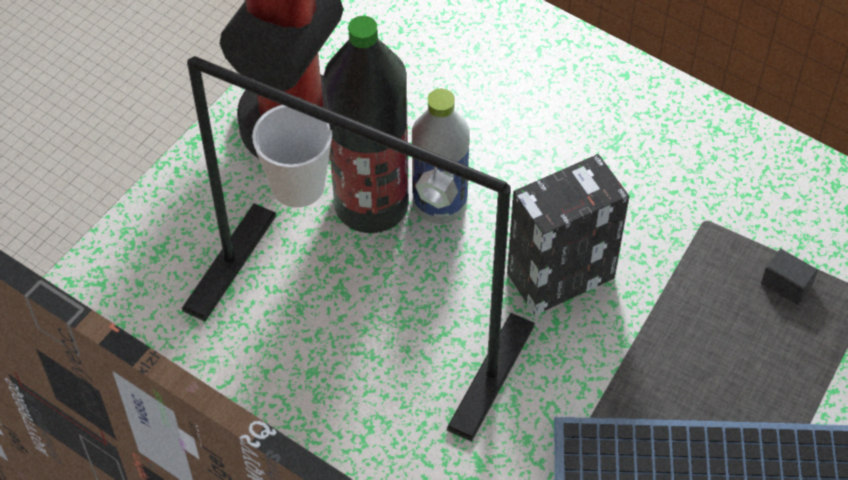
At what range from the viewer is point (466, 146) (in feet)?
5.900

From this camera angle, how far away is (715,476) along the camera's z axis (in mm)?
1698

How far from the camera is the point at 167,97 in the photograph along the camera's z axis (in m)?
2.817

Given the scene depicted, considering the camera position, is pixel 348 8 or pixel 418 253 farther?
pixel 348 8

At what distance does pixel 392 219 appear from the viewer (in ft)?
6.162

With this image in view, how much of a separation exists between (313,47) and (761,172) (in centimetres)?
55.6

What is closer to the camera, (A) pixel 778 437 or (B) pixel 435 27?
(A) pixel 778 437

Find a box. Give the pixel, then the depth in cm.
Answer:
(566,233), 171.2 cm

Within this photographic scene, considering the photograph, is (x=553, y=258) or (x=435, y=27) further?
(x=435, y=27)

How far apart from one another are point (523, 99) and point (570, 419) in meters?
0.447

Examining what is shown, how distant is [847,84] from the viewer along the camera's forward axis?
82.32 inches

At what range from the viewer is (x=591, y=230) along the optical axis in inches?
68.28

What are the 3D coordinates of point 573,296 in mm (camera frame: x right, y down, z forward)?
(168, 64, 1836)

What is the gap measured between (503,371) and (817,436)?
1.113 feet

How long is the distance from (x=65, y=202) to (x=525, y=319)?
1142 millimetres

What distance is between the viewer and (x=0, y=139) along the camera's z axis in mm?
2768

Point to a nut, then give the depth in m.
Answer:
[436, 188], 1.505 m

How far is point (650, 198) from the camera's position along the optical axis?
75.37 inches

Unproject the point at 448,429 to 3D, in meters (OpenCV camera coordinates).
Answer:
(0.026, 0.202, 1.740)
